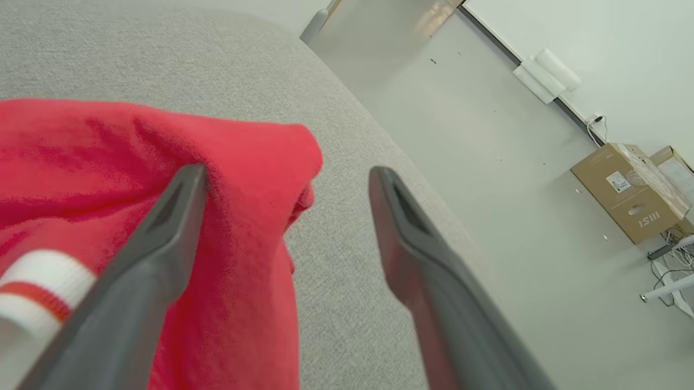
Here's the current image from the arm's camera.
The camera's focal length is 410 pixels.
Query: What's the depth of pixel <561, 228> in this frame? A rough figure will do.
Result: Pixel <561, 228> sits 2.01 m from the camera.
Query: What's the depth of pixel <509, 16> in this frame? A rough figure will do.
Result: Pixel <509, 16> sits 3.43 m from the camera.
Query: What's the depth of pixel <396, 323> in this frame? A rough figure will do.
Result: Pixel <396, 323> sits 0.34 m from the camera.
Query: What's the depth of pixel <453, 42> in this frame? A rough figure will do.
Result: Pixel <453, 42> sits 2.84 m from the camera.
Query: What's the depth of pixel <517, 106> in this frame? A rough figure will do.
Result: Pixel <517, 106> sits 2.80 m from the camera.
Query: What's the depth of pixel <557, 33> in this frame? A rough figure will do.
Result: Pixel <557, 33> sits 3.30 m from the camera.
